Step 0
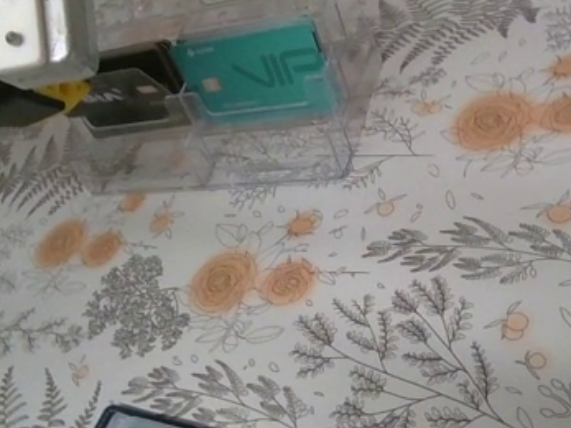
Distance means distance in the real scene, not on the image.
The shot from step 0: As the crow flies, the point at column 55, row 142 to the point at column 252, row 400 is 329 mm.
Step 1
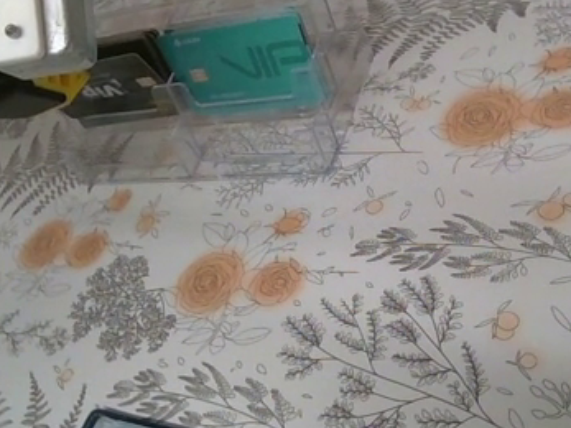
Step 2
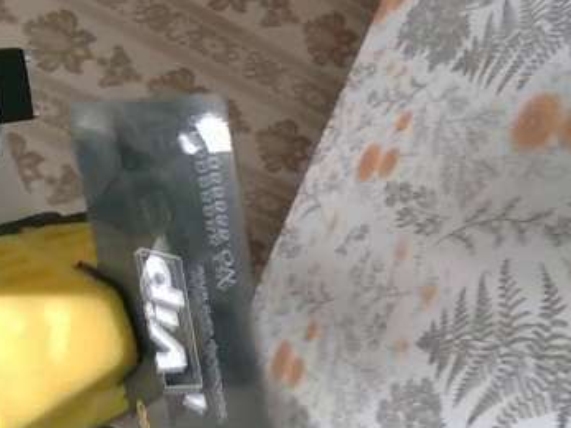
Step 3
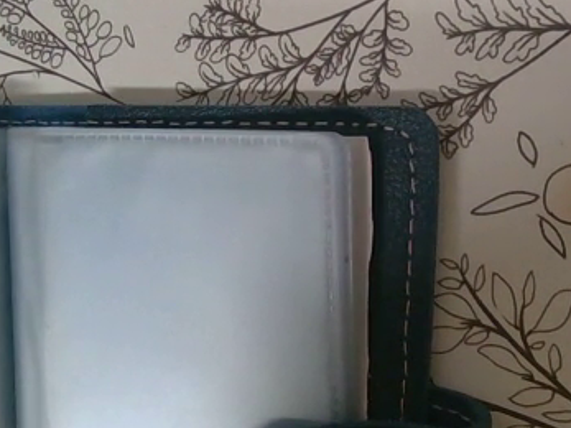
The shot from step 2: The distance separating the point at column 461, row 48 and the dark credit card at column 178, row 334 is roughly 461 mm.
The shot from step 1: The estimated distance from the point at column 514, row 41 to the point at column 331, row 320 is 201 mm.
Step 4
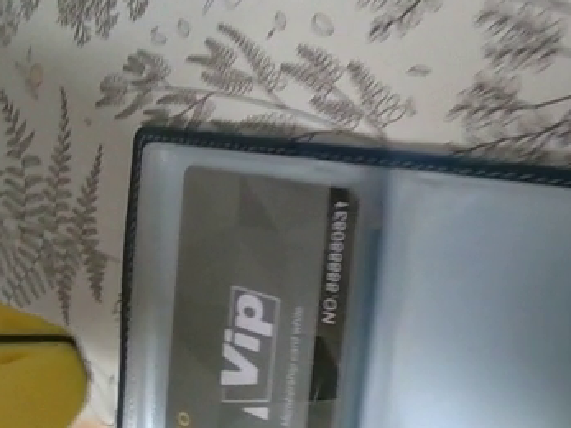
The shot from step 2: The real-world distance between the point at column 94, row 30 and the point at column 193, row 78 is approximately 114 mm.
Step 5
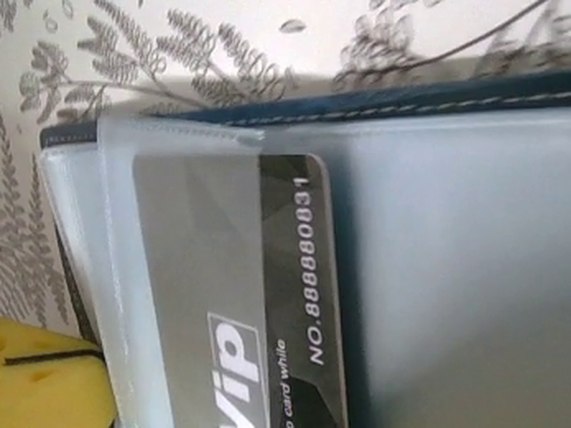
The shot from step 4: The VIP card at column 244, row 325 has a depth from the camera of 159 mm.
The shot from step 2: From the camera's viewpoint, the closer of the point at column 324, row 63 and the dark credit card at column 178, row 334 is the dark credit card at column 178, row 334.
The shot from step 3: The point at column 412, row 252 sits 92 mm from the camera.
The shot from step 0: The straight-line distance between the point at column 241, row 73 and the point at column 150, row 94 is 60 mm.
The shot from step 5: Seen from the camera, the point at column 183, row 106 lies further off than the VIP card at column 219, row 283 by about 22 mm.
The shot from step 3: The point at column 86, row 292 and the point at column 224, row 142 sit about 36 mm from each other.
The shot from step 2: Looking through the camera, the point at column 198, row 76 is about 745 mm away.
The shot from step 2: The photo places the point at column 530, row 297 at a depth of 343 mm.
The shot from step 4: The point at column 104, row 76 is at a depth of 207 mm.
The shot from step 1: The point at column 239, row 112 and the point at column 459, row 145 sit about 135 mm from each other.
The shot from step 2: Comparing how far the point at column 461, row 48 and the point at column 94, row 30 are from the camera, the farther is the point at column 94, row 30.
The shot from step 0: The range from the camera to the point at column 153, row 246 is 403 mm.
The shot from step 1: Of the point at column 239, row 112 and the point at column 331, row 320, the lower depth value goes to the point at column 331, row 320.
